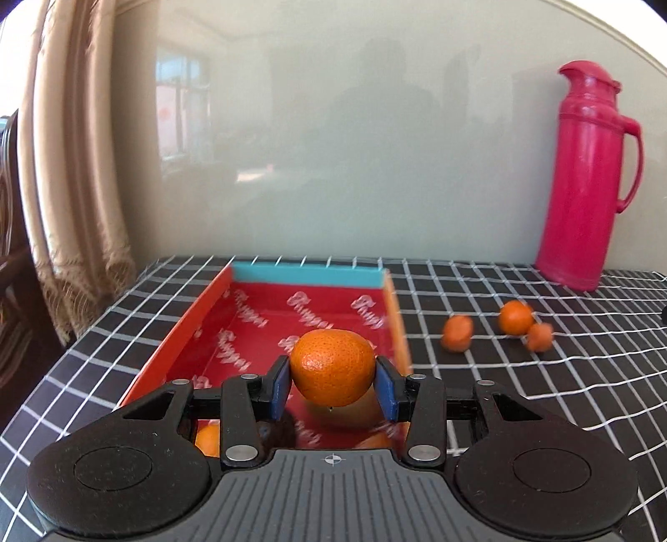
### how far away is the surface at (437, 203) from the camera in this shot
Roughly 19.0 inches

### How far is the surface at (558, 317) away from the surface at (333, 32)?
Roughly 21.0 inches

### Is it the surface at (498, 514) or the surface at (333, 32) that's farther from the camera?
The surface at (333, 32)

### Report the depth value at the surface at (579, 347).
Roughly 10.9 inches

